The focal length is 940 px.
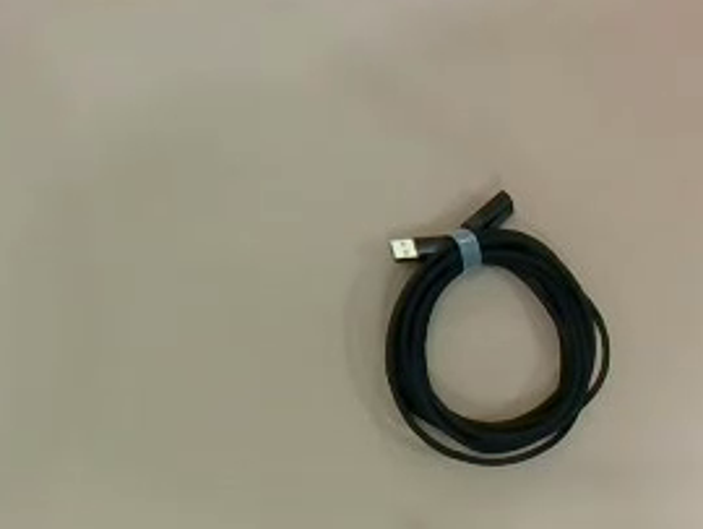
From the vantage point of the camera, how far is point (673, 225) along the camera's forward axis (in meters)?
0.553

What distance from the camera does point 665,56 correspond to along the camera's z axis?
56.9 cm

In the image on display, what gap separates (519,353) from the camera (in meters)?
0.518

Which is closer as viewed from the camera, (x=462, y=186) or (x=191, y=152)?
(x=191, y=152)

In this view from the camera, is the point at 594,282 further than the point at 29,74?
Yes

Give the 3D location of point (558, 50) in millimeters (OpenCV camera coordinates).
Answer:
(125, -128, 551)

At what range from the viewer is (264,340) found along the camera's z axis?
19.17 inches

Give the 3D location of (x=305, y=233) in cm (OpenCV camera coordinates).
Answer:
(-2.4, -1.7, 50.0)

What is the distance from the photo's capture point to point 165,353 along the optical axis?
47.4 cm

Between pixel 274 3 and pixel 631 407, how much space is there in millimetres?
304

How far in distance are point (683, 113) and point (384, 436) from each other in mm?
276

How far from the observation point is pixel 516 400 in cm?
51.5

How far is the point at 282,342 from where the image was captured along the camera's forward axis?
48.9 centimetres

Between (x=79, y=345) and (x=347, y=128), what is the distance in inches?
7.23

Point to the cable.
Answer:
(498,347)

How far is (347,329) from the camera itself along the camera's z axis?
49.8 cm

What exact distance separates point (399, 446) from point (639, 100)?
0.840ft

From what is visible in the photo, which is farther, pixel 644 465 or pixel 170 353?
pixel 644 465
